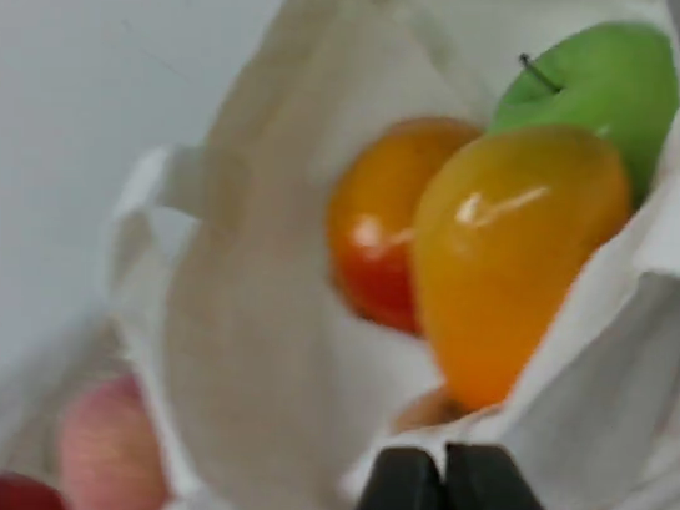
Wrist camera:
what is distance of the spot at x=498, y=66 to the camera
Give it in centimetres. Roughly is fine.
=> Approx. 41 centimetres.
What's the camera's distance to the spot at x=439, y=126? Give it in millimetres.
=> Approx. 400 millimetres.
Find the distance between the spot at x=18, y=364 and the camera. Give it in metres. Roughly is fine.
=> Approx. 0.82 metres.
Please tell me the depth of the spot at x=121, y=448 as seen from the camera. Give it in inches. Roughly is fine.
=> Approx. 17 inches.
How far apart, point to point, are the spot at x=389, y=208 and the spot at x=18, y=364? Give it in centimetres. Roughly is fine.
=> Approx. 50 centimetres.
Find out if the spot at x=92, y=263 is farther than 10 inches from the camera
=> Yes.
